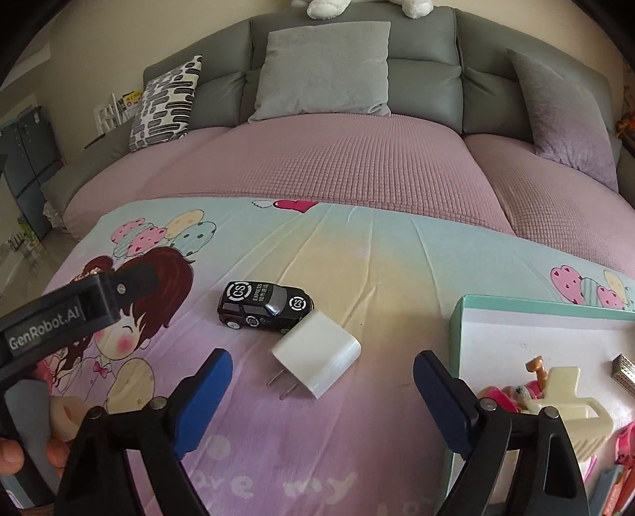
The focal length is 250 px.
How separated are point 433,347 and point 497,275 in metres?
0.10

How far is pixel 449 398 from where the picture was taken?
0.07 meters

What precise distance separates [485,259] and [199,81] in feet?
3.82

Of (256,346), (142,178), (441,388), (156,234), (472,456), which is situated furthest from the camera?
(142,178)

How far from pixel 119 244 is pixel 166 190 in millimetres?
178

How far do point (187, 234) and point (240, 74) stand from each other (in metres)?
0.89

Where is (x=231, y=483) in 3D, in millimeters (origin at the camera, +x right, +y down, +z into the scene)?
(-55, 137, 101)

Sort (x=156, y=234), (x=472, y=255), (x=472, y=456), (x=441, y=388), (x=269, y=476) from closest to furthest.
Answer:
(x=472, y=456), (x=441, y=388), (x=269, y=476), (x=472, y=255), (x=156, y=234)

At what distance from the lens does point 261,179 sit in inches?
14.72

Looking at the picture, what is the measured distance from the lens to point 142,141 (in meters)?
0.79

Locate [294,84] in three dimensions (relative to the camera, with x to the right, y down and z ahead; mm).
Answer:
(-64, -491, 582)

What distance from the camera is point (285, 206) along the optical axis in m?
0.30

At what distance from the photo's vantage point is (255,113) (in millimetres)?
646

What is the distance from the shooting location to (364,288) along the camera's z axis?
0.19m

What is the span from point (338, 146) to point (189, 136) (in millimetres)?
680

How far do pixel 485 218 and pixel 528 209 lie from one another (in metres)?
0.11

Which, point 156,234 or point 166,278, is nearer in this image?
point 166,278

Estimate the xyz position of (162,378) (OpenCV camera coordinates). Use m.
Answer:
(-0.124, 0.092, 0.153)

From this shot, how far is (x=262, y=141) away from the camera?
498 mm

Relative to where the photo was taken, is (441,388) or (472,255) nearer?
(441,388)

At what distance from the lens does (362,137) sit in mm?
453

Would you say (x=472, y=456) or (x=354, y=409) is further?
(x=354, y=409)

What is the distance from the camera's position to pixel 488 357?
136mm
